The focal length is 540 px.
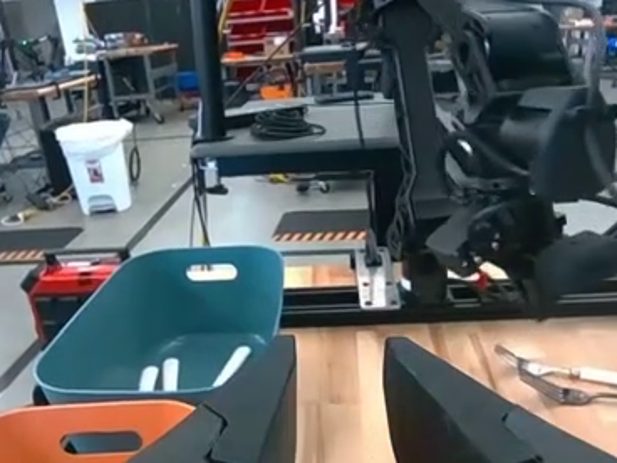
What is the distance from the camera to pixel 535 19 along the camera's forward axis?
0.43 meters

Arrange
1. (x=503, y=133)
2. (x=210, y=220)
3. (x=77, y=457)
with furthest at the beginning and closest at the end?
(x=210, y=220) > (x=503, y=133) > (x=77, y=457)

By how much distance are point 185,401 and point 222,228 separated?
10.007 feet

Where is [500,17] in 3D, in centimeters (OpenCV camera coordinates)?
(14.7, -16.3, 43.0)

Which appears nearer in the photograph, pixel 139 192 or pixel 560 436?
pixel 560 436

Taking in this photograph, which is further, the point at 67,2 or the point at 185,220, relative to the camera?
the point at 67,2

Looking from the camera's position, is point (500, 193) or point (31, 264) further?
point (31, 264)

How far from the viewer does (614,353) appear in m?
0.59

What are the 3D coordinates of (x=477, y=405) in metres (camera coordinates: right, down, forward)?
(0.023, 0.024, 0.074)

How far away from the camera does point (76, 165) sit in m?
3.65

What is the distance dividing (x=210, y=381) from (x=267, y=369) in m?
0.52

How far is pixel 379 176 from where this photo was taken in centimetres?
99.2

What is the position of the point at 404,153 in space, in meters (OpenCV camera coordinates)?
(0.109, -0.088, 0.630)

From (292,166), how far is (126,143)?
165.36 inches

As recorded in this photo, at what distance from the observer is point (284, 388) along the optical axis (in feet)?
0.26

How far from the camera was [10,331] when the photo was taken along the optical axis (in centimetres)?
239.5

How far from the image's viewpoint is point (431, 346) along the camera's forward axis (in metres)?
0.62

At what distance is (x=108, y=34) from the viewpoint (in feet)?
18.22

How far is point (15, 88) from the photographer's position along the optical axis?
4.36 m

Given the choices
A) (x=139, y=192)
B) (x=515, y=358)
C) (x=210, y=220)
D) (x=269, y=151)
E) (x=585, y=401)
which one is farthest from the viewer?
(x=139, y=192)

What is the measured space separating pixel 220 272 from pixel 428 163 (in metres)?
0.27

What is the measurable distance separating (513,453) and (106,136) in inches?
152.35

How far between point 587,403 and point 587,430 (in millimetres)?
39
